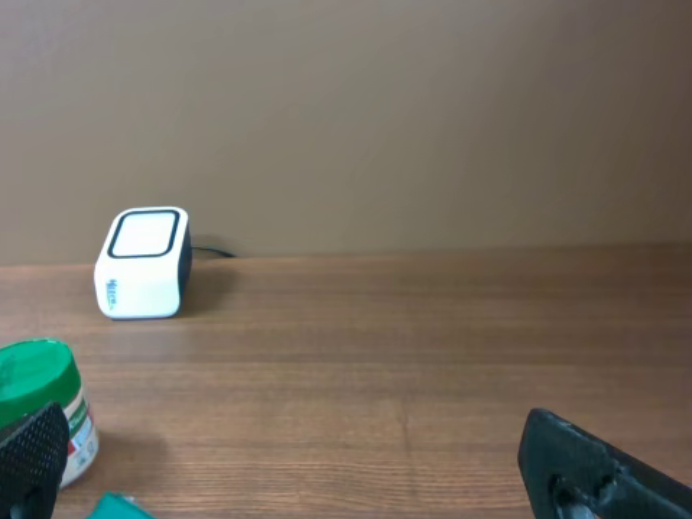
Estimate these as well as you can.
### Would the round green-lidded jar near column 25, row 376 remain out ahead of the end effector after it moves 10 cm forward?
Yes.

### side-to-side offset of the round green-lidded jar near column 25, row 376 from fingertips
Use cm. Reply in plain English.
The left-right offset of the round green-lidded jar near column 25, row 376 with respect to the end effector is 16.8 cm left.

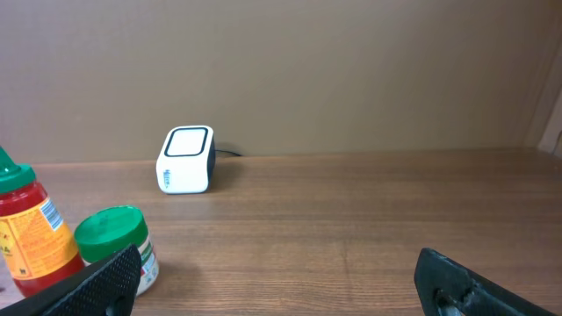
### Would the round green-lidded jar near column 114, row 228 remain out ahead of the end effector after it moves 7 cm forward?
Yes.

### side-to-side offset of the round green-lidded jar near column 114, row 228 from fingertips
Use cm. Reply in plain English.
The left-right offset of the round green-lidded jar near column 114, row 228 with respect to the end effector is 16.8 cm left.

